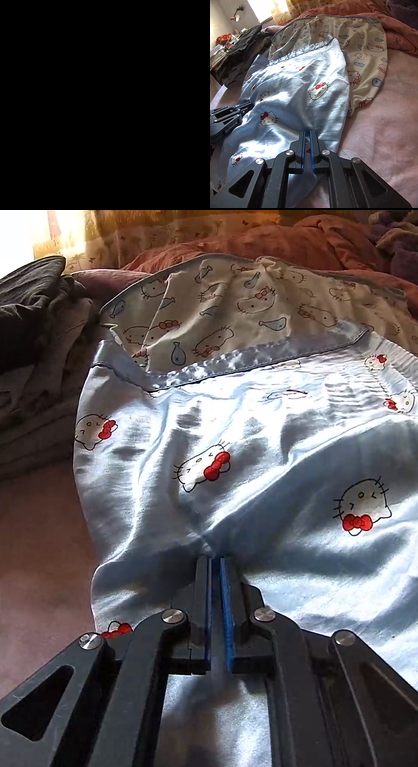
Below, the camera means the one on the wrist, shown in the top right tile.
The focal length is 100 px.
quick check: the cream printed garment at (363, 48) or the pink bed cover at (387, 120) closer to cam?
It looks like the pink bed cover is nearer.
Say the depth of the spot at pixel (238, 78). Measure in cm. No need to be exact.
About 30 cm from the camera.
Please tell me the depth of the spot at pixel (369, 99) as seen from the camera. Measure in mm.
Depth: 126 mm.
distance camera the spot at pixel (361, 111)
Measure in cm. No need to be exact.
The spot at pixel (361, 111) sits about 12 cm away.
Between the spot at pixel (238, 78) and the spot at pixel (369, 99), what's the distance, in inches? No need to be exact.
17 in
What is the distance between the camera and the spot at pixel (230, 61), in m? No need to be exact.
Around 0.24 m.
